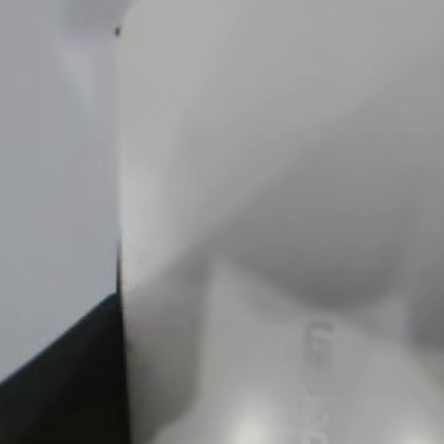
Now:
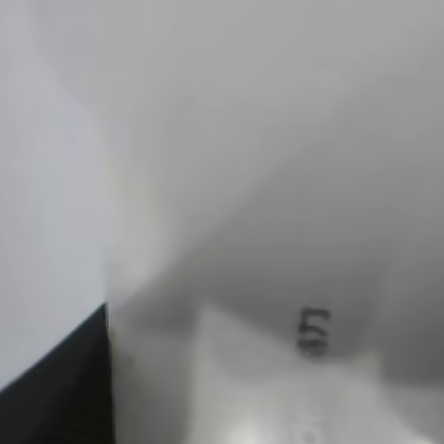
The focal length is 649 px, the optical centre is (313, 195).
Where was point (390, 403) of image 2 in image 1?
out of view
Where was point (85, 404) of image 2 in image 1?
on the gripper
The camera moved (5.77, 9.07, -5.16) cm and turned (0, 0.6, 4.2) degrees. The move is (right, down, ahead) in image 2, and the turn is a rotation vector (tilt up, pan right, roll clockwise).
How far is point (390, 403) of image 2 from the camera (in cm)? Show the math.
Match in image 1: out of view, so can't triangulate
Depth by eye ≈ 10.0 cm
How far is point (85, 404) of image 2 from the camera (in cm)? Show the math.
Match in image 1: it moves with the camera, so can't triangulate
Depth by eye ≈ 9.0 cm
